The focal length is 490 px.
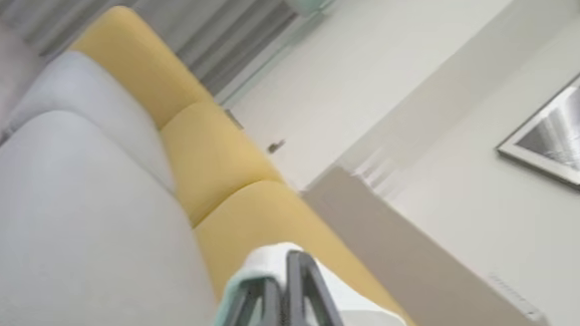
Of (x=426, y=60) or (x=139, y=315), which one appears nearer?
(x=139, y=315)

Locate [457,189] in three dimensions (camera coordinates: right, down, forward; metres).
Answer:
(0.640, 0.102, 1.898)

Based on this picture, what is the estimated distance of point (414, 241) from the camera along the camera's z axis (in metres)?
1.466

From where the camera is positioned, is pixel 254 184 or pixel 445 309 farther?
pixel 254 184

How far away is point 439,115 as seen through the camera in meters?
2.143

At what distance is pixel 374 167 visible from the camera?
2031mm

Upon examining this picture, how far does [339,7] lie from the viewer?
3.386 meters

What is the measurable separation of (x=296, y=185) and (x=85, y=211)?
4.225 feet

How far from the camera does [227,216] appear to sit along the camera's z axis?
1.619 metres

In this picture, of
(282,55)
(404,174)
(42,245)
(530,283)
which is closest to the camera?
(42,245)

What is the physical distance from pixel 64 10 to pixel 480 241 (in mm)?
2938

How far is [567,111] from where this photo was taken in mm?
1807

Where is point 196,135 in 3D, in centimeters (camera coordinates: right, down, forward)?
(-43.8, -12.4, 231.5)

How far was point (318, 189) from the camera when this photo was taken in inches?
78.46

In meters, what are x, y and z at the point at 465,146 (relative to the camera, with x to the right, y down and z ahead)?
(0.715, -0.063, 2.044)

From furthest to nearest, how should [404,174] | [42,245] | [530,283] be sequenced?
[404,174]
[530,283]
[42,245]

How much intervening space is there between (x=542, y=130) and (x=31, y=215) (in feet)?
5.588

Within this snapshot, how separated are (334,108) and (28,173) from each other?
5.354 ft

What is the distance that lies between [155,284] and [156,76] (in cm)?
202.2

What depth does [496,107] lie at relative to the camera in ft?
6.885

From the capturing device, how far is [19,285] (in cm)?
58.7

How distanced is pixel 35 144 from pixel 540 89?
1.837m
